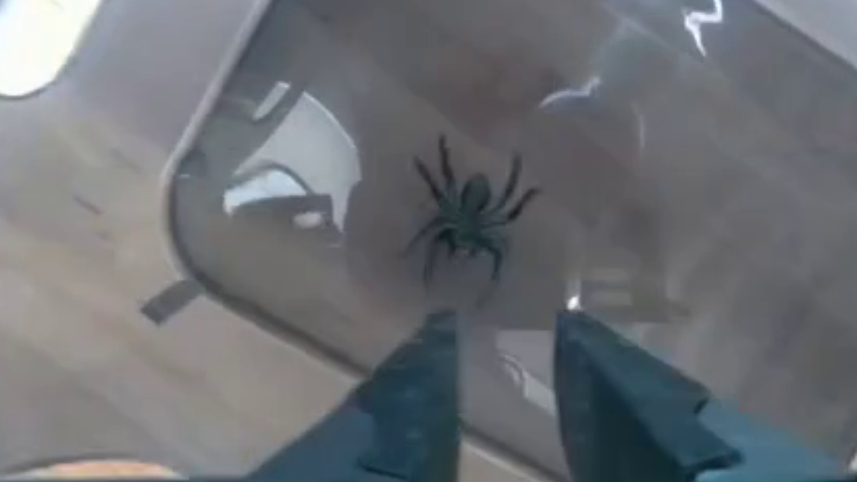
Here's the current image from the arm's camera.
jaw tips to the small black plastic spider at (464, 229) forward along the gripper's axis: 5.1 centimeters
